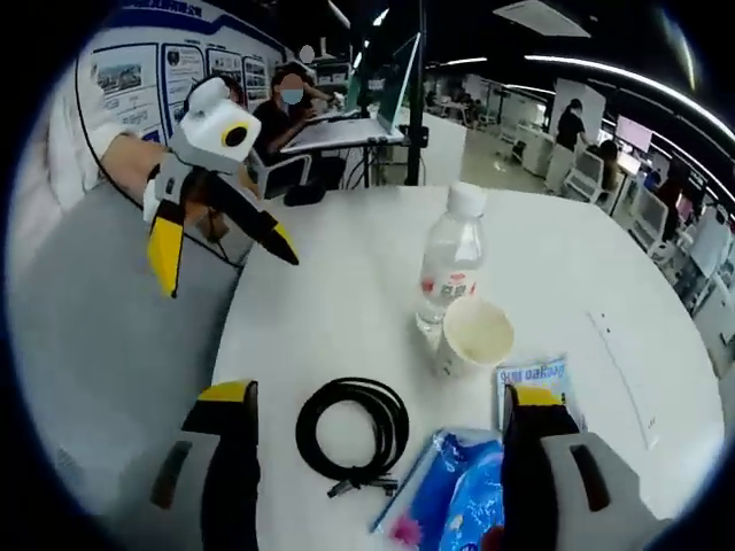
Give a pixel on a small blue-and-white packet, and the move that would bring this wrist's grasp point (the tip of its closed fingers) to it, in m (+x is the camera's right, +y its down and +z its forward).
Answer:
(535, 380), offset (0.168, 0.061, 0.091)

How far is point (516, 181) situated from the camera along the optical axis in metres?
2.842

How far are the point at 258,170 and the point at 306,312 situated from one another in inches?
54.11

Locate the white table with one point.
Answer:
(345, 310)

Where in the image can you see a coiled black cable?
(354, 426)

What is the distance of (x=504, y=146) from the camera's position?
12.569 feet

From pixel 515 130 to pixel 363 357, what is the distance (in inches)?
204.46

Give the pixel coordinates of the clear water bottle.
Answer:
(451, 266)

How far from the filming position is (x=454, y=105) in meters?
4.348

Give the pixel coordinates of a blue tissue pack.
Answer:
(458, 503)

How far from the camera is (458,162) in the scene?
6.090ft

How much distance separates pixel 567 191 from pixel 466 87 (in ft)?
12.730

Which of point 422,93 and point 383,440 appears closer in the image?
point 383,440

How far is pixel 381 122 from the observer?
1.772 ft

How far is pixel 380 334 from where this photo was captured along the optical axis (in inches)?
11.35

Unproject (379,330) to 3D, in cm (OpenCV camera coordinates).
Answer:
(0.0, 6.2, 29.3)

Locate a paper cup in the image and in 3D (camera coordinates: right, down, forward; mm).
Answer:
(477, 338), at (93, 56, 213)

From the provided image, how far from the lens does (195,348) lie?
10.29 inches

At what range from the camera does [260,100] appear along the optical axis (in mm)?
2509

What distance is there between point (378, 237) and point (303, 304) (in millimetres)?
189

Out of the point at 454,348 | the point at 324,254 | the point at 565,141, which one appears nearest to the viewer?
the point at 454,348

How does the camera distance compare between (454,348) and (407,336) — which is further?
(407,336)

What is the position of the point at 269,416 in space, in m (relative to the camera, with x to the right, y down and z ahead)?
(-0.117, 0.145, 0.208)
